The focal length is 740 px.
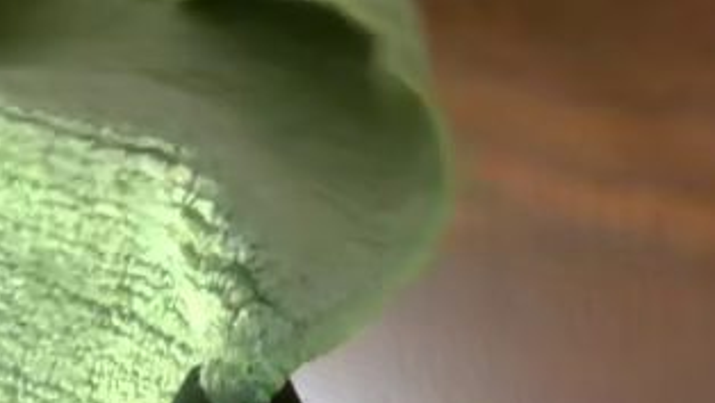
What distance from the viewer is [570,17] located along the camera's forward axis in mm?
257

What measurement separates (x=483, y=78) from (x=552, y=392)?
107 millimetres

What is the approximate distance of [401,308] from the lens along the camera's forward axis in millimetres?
274

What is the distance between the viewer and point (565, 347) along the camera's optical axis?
10.23 inches

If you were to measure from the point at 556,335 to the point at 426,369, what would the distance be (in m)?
0.045

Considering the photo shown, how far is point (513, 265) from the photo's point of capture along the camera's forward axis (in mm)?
264

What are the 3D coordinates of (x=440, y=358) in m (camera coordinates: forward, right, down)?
(0.270, 0.027, 0.054)

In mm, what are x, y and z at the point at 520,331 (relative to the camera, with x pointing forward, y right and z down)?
(263, 53, 43)

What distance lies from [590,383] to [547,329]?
21mm

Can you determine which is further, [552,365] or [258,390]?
[552,365]

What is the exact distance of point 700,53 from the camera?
9.76 inches

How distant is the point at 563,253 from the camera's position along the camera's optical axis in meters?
0.260

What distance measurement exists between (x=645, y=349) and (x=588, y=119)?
0.075 metres

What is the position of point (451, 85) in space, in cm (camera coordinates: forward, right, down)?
(26.8, 3.2, -4.1)

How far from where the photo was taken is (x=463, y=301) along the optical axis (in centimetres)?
26.8

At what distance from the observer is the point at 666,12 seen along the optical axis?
25.0 centimetres

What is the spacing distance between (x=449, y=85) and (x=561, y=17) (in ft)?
0.139

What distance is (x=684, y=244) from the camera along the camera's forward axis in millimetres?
250

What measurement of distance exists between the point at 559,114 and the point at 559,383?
8.8 cm
